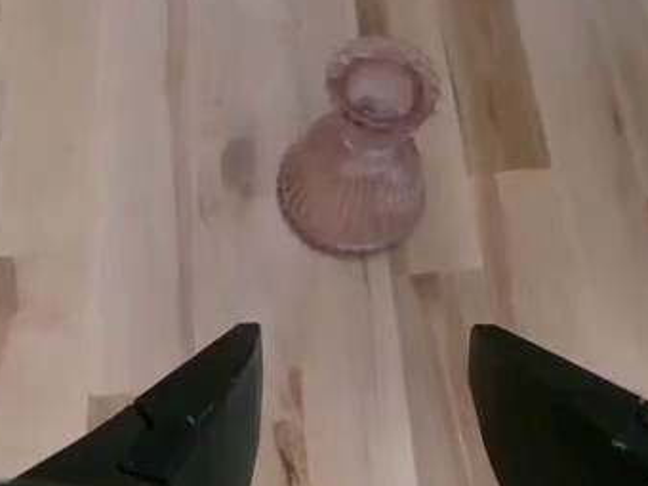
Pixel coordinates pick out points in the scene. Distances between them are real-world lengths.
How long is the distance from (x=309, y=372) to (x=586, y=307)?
0.13 metres

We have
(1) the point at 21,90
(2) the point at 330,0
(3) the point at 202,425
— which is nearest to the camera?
(3) the point at 202,425

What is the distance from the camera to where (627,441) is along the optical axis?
65 mm

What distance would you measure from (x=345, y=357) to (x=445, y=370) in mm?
44

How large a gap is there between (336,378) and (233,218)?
0.09 meters

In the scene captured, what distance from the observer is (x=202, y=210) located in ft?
0.94

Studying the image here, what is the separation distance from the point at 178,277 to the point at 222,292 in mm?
21

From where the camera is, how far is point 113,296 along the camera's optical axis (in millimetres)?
271

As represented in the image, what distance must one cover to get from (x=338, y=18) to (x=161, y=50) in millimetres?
94

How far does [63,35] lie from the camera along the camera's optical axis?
1.027 feet

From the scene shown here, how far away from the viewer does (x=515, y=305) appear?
0.929 feet

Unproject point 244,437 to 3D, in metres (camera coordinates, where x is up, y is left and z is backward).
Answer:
(-0.028, 0.011, -0.088)

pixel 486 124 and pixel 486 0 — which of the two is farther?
pixel 486 0

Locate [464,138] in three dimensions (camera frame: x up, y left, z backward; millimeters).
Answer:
(52, -70, -310)

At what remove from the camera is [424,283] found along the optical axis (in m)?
0.28

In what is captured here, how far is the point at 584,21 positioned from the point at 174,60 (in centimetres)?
22.2

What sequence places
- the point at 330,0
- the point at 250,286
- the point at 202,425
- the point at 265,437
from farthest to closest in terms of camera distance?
1. the point at 330,0
2. the point at 250,286
3. the point at 265,437
4. the point at 202,425

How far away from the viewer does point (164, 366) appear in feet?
0.86

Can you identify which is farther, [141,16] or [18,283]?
[141,16]

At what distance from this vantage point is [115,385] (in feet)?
0.85

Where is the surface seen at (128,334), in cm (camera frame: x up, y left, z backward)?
(-4.0, 8.4, -26.6)

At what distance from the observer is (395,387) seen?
0.27 meters

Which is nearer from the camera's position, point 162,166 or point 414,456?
point 414,456
